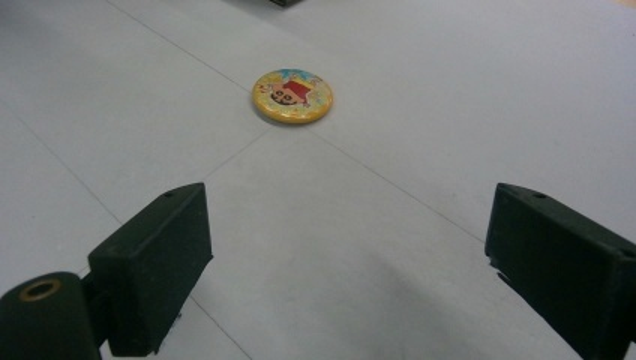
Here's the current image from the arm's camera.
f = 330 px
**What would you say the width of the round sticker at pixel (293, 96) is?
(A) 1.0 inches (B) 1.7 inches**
(B)

